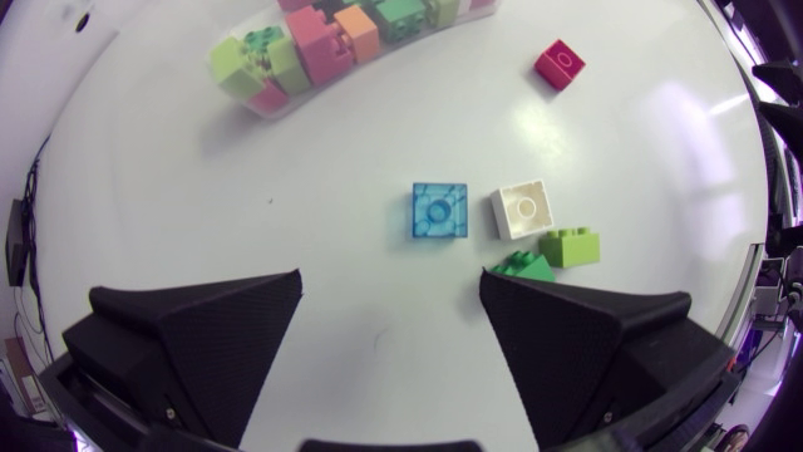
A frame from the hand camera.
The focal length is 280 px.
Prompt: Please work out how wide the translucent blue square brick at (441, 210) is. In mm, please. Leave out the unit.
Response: 31

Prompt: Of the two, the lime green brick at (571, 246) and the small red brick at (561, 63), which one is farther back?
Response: small red brick

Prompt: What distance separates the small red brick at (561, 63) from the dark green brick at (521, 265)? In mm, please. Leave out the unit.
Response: 157

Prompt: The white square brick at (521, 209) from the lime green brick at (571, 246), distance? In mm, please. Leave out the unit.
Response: 40

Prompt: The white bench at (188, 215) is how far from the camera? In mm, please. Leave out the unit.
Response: 188

